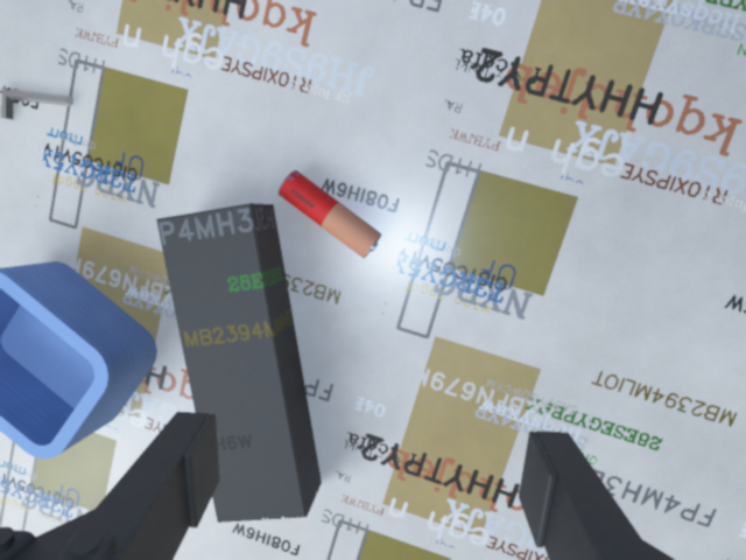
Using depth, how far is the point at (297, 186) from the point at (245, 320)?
2.5 inches.
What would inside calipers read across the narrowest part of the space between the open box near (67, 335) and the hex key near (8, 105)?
2.9 inches.
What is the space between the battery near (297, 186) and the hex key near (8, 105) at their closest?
4.6 inches.
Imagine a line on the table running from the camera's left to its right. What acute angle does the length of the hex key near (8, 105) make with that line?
7 degrees.
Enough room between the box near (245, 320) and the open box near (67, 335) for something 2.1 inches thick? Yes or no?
No.
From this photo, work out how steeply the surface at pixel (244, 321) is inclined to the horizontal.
0 degrees.
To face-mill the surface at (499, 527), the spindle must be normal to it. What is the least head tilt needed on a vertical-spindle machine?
0 degrees.
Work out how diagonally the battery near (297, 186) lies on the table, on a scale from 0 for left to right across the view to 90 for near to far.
36 degrees.
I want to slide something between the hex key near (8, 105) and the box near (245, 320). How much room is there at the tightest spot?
3.2 inches.
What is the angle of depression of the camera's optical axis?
79 degrees.
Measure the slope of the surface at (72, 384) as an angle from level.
0 degrees.
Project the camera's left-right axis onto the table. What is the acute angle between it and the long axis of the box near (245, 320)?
81 degrees.
